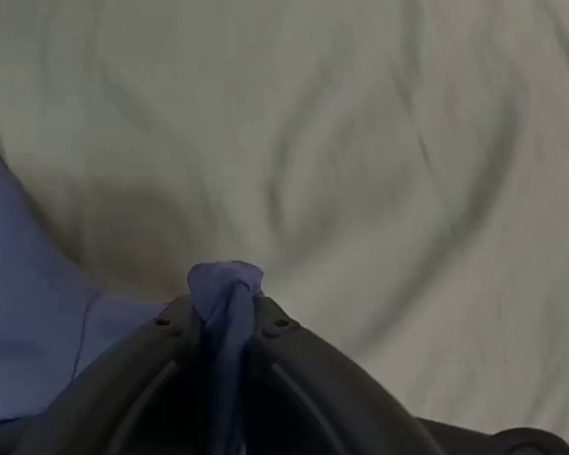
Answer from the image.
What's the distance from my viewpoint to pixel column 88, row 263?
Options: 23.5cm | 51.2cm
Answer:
23.5cm
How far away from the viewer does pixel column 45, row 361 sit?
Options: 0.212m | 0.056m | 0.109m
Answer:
0.212m
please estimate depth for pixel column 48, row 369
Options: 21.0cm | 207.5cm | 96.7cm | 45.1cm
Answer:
21.0cm
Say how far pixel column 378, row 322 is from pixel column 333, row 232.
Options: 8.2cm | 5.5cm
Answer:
5.5cm
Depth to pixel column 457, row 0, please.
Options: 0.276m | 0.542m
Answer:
0.276m
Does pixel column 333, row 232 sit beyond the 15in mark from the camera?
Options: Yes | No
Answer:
No
